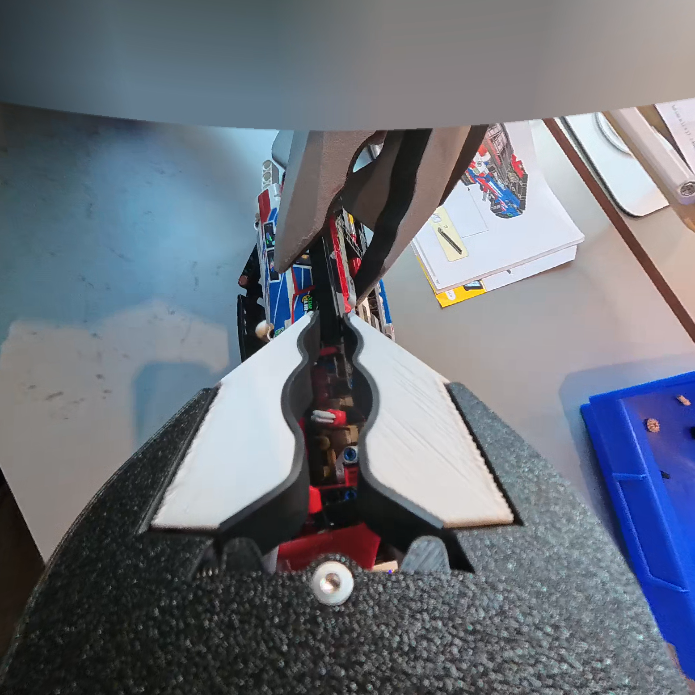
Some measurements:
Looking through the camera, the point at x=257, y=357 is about 4.2 in away.
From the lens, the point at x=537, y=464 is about 3.0 in away.
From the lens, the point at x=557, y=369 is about 13.3 in away.
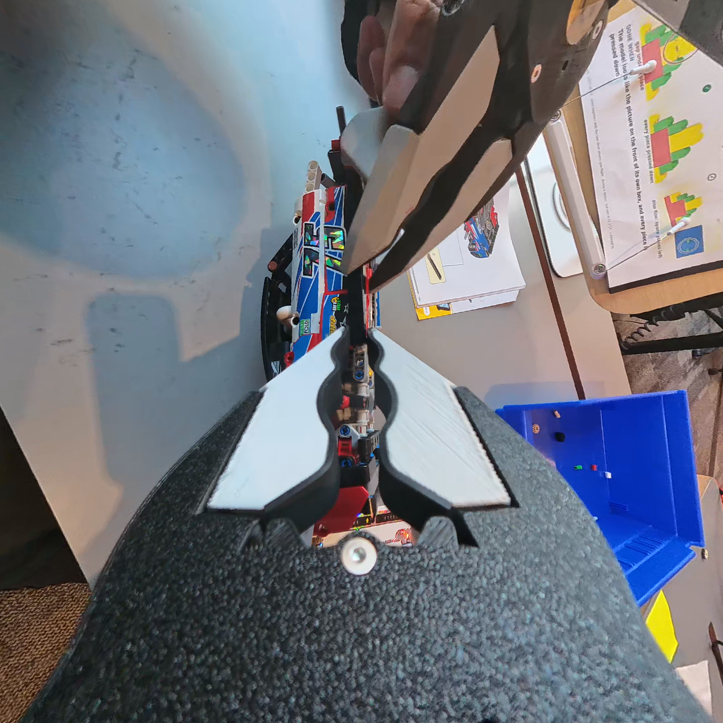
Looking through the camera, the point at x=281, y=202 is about 10.5 in away.
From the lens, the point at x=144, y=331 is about 8.3 in away.
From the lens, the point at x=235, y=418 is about 3.3 in away.
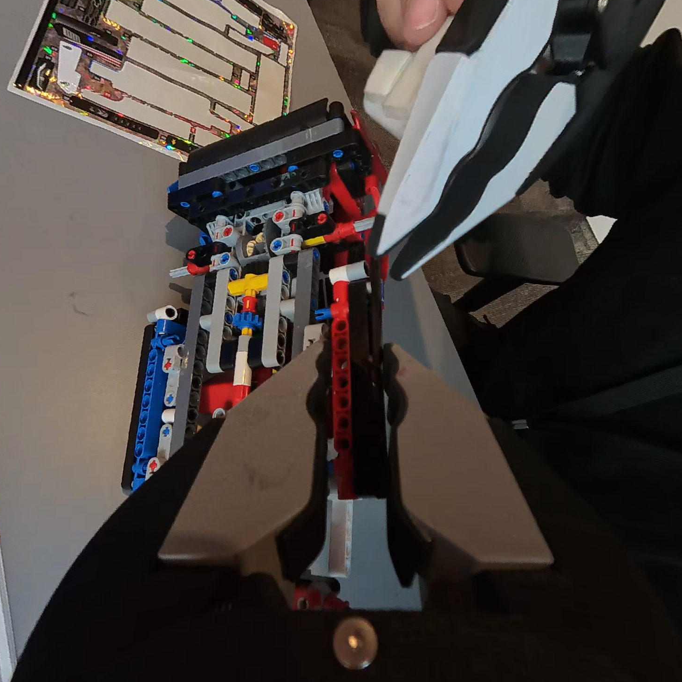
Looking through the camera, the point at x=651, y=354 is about 9.6 in away.
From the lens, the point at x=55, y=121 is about 9.8 in away.
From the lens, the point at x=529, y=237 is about 19.4 in away.
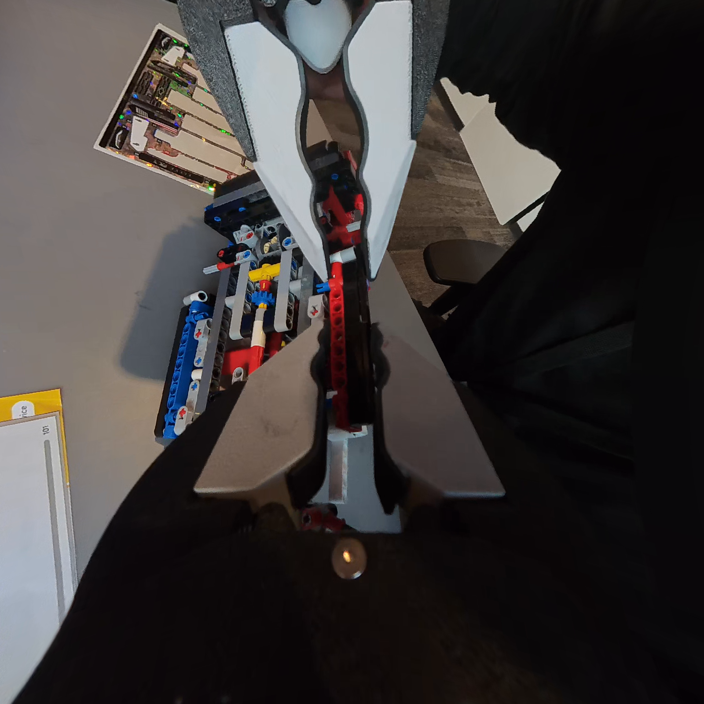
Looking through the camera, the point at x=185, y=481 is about 2.6 in away.
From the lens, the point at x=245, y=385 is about 3.6 in away.
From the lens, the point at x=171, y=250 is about 9.2 in away.
